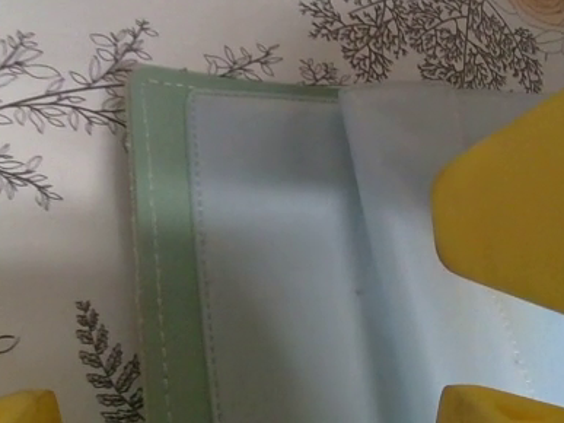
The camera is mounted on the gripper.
What's the depth to the spot at (8, 352)? -> Estimated at 0.103m.
Which of these two is further from the camera: the spot at (507, 204), the spot at (19, 272)? -> the spot at (19, 272)
For the log: distance between the spot at (196, 333) and the spot at (19, 272)? -> I'd say 0.036m.
What is the true 3D distance from the spot at (216, 159) to the spot at (47, 352)? -> Around 0.051m.
So how far is the spot at (507, 204) from the spot at (8, 352)? -> It's about 0.089m.
At what distance from the camera does the spot at (216, 159) appear? -> Depth: 0.121m.
